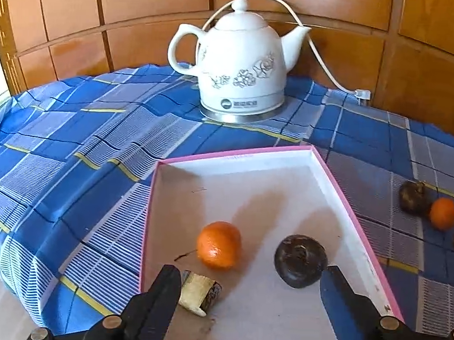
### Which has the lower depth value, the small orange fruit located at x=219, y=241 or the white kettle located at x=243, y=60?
small orange fruit

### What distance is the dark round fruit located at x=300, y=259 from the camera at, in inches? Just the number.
8.1

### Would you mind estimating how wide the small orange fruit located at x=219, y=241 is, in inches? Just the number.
1.4

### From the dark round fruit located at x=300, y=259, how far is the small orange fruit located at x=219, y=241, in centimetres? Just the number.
6.6

